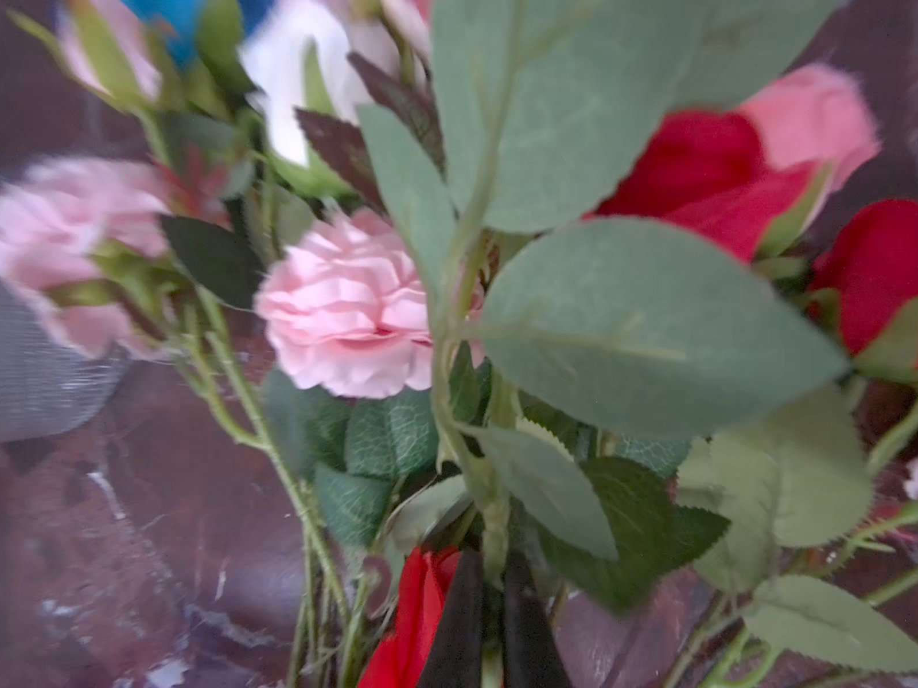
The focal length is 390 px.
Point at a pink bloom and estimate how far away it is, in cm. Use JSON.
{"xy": [78, 202], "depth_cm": 11.5}
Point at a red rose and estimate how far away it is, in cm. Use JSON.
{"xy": [396, 665], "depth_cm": 12.7}
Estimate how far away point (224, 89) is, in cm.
14.2
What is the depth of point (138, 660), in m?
0.20
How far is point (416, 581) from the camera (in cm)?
14.2
